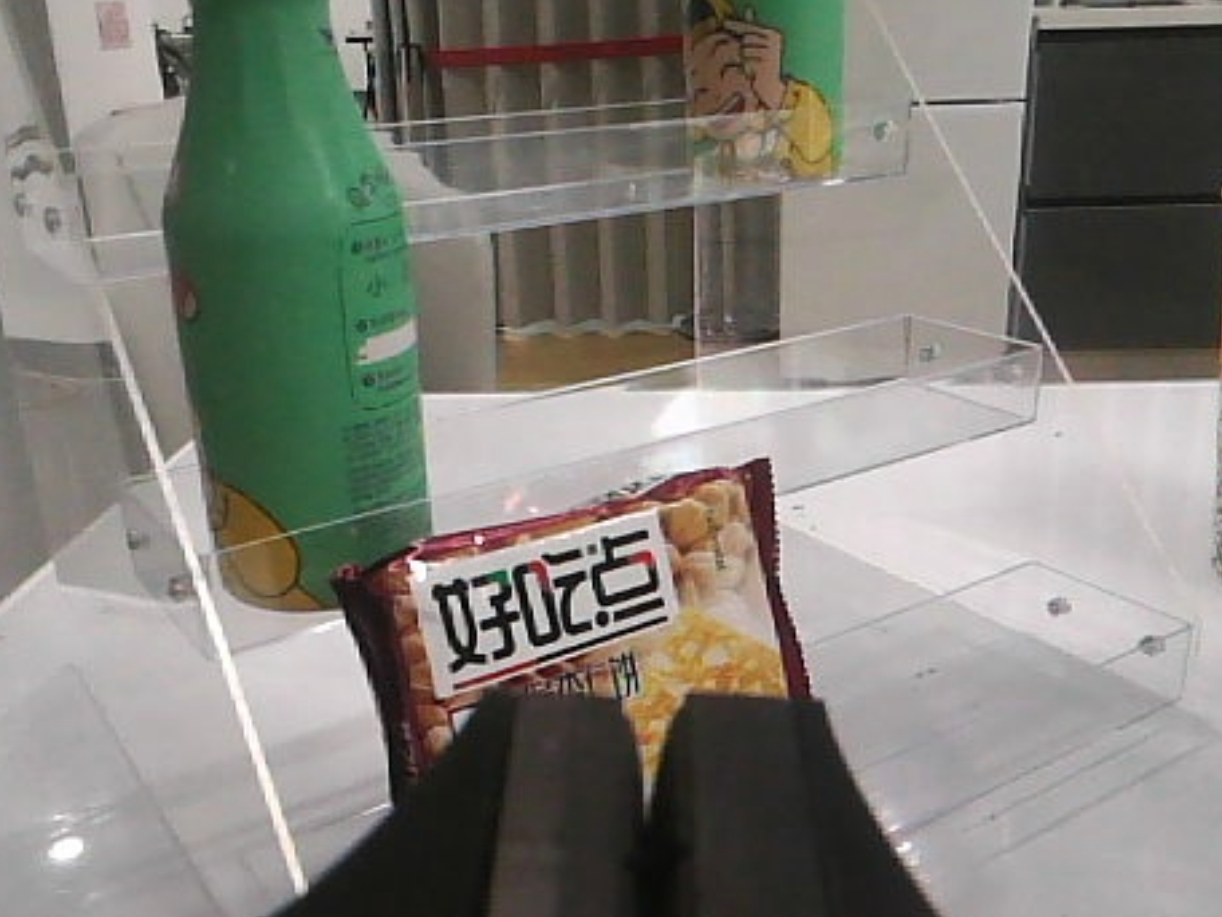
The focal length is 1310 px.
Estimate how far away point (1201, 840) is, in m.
0.44
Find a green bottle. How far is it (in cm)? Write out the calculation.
Position in the image: (285, 234)
Edge pixels: (172, 268), (403, 236)
Size in the image = sqrt((403 - 172)^2 + (268 - 236)^2) = 233 px
Real size ≈ 6.2 cm
Depth = focal length * real size / size in the image = 1310 * 6.2 / 233 = 34.9 cm
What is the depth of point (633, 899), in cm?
8.7
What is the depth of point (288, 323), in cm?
35.3
